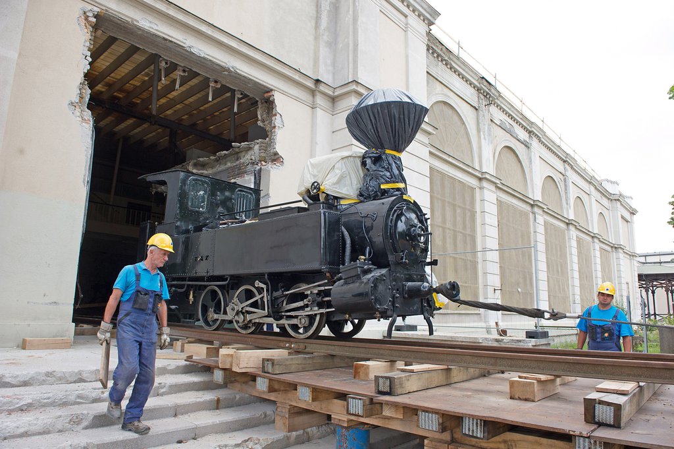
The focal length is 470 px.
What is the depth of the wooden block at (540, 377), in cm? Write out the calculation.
Endpoints: (517, 375), (556, 378)
Real size ~ 32.0 cm
Size in pixels = sqrt((556 - 517)**2 + (378 - 375)**2) = 39 px
Distance = focal length * real size / size in pixels = 470 * 32.0 / 39 = 385.6 cm
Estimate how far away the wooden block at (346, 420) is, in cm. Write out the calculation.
Endpoints: (330, 419), (360, 422)
Real size ~ 26.5 cm
Size in pixels = sqrt((360 - 330)**2 + (422 - 419)**2) = 30 px
Distance = focal length * real size / size in pixels = 470 * 26.5 / 30 = 415.2 cm
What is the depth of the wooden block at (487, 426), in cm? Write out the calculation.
Endpoints: (460, 421), (507, 430)
Real size ~ 33.7 cm
Size in pixels = sqrt((507 - 460)**2 + (430 - 421)**2) = 48 px
Distance = focal length * real size / size in pixels = 470 * 33.7 / 48 = 330.0 cm
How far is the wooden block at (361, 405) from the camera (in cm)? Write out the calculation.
Endpoints: (346, 404), (381, 409)
Real size ~ 28.8 cm
Size in pixels = sqrt((381 - 346)**2 + (409 - 404)**2) = 35 px
Distance = focal length * real size / size in pixels = 470 * 28.8 / 35 = 386.7 cm
